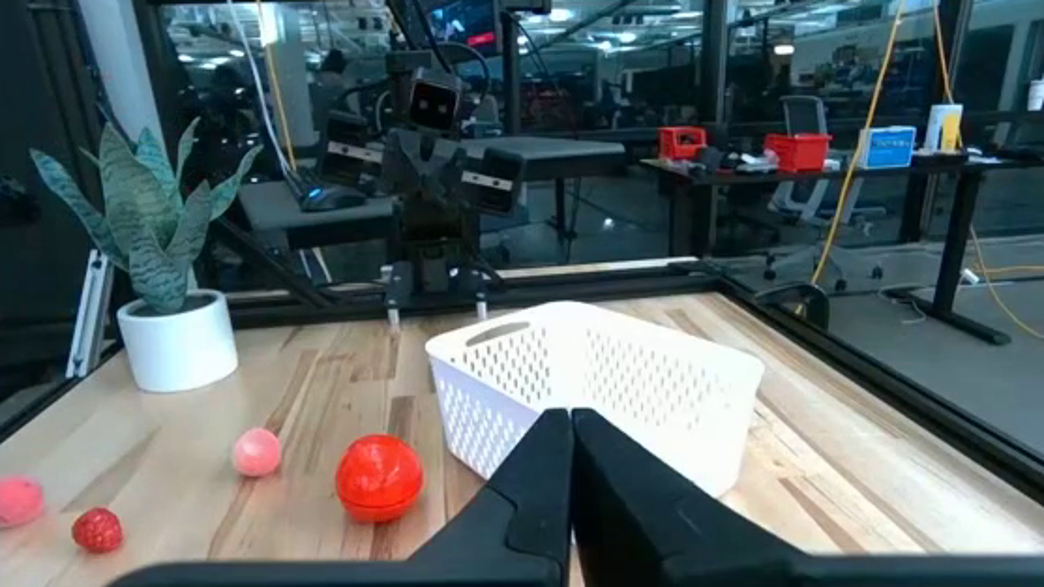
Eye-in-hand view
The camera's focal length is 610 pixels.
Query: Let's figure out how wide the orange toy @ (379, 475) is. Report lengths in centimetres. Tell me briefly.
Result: Side to side, the width of the orange toy @ (379, 475) is about 5.2 cm.
